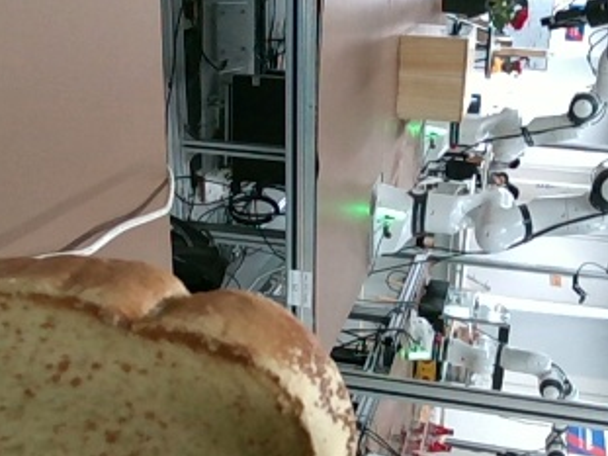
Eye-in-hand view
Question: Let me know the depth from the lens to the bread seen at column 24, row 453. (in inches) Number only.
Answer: 6.2

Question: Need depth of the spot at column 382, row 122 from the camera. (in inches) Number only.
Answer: 81.2

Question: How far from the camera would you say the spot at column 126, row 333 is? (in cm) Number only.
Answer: 14.4

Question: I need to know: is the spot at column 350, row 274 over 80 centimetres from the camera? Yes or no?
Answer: Yes.

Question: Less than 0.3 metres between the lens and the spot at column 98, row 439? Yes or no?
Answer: Yes.

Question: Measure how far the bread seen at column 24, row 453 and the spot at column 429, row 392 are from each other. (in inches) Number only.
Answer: 62.2

